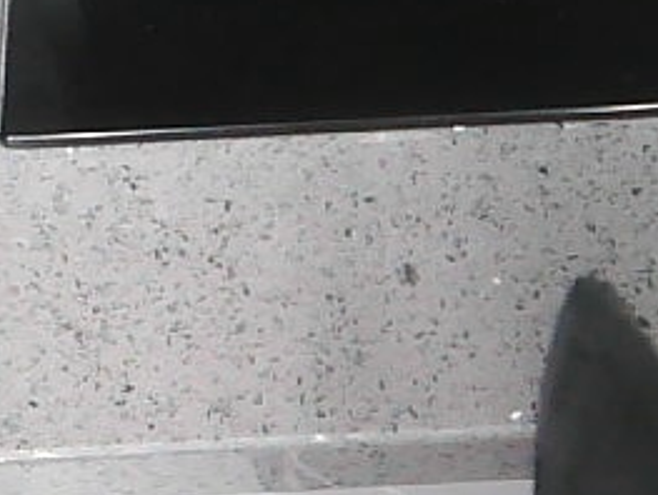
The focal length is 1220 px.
Tell which is farther away: the spot at (401, 13) or the spot at (614, 483).
Answer: The spot at (401, 13) is deeper.
What's the straight distance from the spot at (401, 13) over to the spot at (208, 356) in m?
Answer: It's about 0.116 metres.
What depth does the camera see the spot at (476, 213) at in m?
Answer: 0.326 metres or so.
Is the spot at (208, 356) out past 0.61 metres from the camera?
Answer: nope
Measure the straight-line distance from the spot at (476, 326) to the spot at (341, 46). (in m)
Answer: Looks like 0.090 metres.
